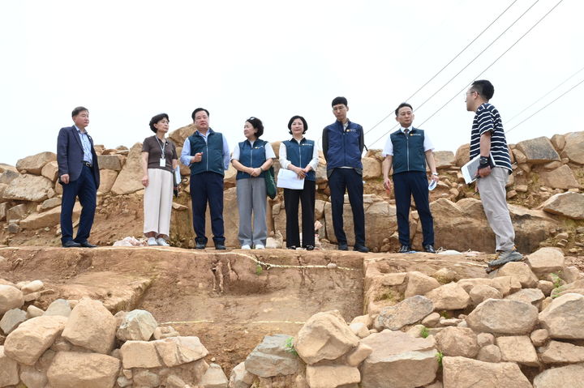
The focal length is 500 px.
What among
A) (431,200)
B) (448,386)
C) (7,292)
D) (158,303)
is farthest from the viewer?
(431,200)

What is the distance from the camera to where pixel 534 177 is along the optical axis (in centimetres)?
790

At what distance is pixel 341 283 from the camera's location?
15.3 feet

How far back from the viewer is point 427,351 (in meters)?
3.03

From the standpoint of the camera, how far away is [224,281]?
4.72 metres

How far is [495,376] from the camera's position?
2912mm

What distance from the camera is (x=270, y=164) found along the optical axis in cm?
578

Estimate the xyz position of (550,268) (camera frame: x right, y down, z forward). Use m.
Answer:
(1.98, 0.57, 3.84)

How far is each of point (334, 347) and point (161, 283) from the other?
2128 millimetres

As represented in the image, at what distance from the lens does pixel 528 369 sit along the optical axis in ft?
10.0

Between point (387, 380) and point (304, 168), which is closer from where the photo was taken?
point (387, 380)

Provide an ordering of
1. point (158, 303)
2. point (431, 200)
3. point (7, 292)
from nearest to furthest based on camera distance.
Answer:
1. point (7, 292)
2. point (158, 303)
3. point (431, 200)

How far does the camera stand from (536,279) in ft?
12.2

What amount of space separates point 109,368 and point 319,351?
1.30 m

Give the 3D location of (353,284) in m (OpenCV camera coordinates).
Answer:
(0.56, 0.84, 4.62)

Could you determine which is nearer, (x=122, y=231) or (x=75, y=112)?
(x=75, y=112)

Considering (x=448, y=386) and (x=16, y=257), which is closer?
(x=448, y=386)

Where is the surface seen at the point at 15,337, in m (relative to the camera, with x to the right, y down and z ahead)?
(-1.74, 0.90, 3.14)

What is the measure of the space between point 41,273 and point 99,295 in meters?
1.16

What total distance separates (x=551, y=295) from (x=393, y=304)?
108cm

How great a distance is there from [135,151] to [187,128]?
100 centimetres

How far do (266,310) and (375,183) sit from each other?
451cm

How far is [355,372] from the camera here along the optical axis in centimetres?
295
